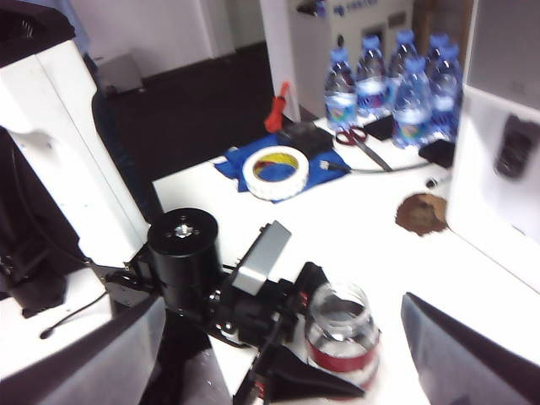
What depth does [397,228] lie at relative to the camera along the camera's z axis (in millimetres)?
579

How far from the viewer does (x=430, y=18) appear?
1982mm

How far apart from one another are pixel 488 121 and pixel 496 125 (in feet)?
0.034

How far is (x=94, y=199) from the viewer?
1.108 feet

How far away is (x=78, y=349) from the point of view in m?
0.074

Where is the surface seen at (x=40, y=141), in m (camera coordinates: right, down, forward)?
(-0.185, -0.047, 0.304)

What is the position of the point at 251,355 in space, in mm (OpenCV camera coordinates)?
(-27, 180, 450)

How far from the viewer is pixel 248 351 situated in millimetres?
455

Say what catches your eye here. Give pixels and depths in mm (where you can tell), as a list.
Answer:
- tape roll [276, 171]: 695 mm
- water bottle [342, 332]

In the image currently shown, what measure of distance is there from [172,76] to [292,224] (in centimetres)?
357.9

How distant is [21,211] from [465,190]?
55.0cm

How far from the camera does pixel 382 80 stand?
0.830 m

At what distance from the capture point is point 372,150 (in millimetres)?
757

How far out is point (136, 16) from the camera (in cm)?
346.2

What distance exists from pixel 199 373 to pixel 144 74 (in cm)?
378.5

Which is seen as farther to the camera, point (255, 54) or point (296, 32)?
point (255, 54)

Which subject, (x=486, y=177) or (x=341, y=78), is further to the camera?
(x=341, y=78)

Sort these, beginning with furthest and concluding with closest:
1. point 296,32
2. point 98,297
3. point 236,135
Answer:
point 236,135, point 296,32, point 98,297
